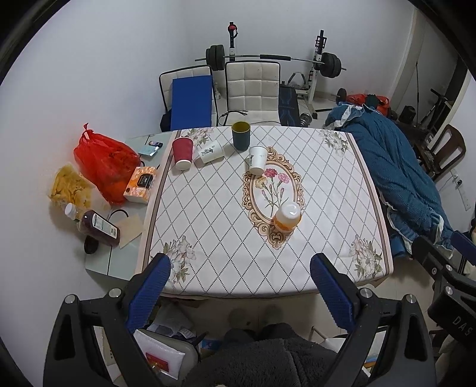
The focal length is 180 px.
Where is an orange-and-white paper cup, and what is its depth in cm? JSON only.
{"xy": [287, 216], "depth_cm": 49.1}
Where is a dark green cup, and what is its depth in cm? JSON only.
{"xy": [241, 135], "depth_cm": 65.1}
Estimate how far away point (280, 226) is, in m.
0.532
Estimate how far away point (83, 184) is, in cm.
44.8
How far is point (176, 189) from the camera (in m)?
0.649
